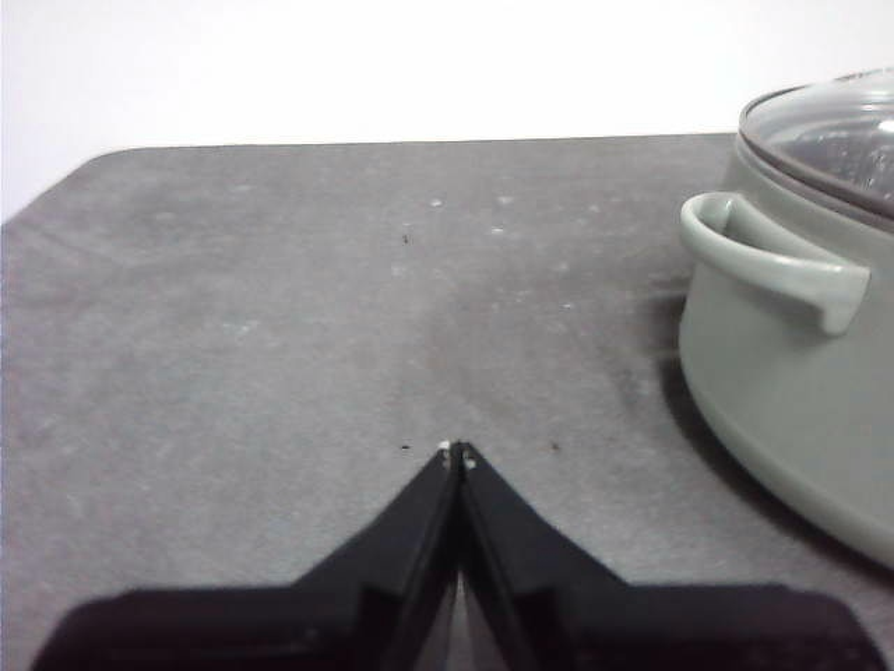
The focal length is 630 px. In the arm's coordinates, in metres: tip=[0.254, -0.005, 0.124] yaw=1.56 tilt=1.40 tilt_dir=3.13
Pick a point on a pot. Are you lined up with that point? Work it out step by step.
Pot: pixel (796, 364)
Spot straight below the gripper: below the image
Gap right in the image ≈ 0.123 m
Gap up in the image ≈ 0.091 m
Image right, in the arm's axes = (cos(yaw), sin(yaw)) = (cos(1.56), sin(1.56)) = (0.011, 1.000)
Image up, in the arm's axes = (-sin(yaw), cos(yaw)) = (-1.000, 0.011)
Move = gap right × image right + gap up × image up = 0.123 × (0.011, 1.000) + 0.091 × (-1.000, 0.011) = (-0.090, 0.124) m
Target = tip + move = (0.254, -0.005) + (-0.090, 0.124) = (0.164, 0.119) m
Length of the move = √((-0.090)² + 0.124²) = 0.153 m
Lined up (within 0.02 m)? 0.153 ≥ 0.02, so no
